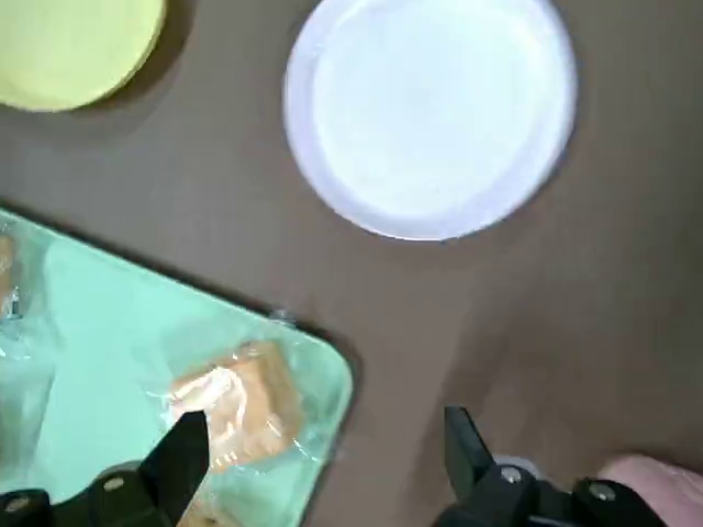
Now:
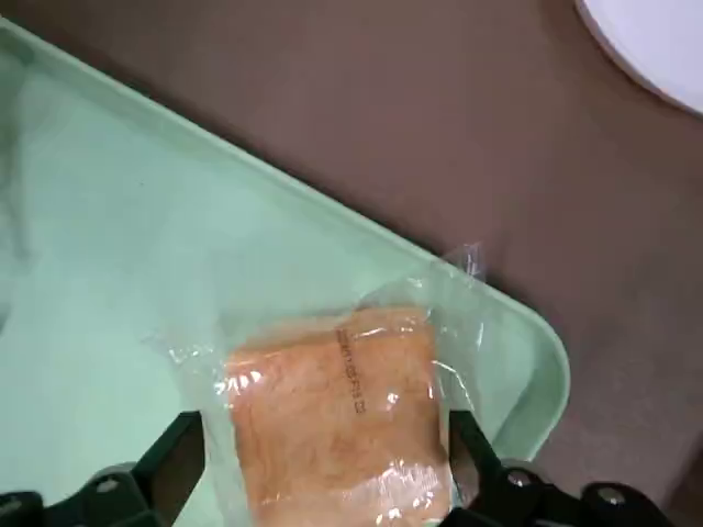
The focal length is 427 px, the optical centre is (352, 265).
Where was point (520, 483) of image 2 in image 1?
on the gripper
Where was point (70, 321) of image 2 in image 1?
[86, 373]
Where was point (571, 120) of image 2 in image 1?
[335, 232]
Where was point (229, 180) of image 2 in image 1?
[159, 287]
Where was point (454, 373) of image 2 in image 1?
[295, 378]
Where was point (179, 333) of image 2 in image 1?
[146, 372]
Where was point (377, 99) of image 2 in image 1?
[230, 234]
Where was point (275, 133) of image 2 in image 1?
[180, 258]
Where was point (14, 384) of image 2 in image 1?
[61, 411]
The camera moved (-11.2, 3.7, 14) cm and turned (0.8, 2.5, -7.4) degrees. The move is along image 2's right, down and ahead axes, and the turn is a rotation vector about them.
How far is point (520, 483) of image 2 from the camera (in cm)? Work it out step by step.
Match in image 1: it moves with the camera, so can't triangulate
Depth by eye ≈ 9.4 cm
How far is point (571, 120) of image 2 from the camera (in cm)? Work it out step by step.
Match in image 1: (335, 232)
Lens distortion: small
With the camera's turn undone = (335, 232) rotated by (-0.8, -2.5, 7.4) degrees = (320, 235)
Parallax in x = 320 - 571 = -251 px
Pixels from centre = 320 - 352 = -32 px
Depth = (focal length * move right - pixels from centre * move ahead) / parallax = (427 * (-11.2) - (-32) * 14) / (-251) = (-4782.4 - (-448)) / (-251) = -4334.4 / (-251) = 17.3 cm
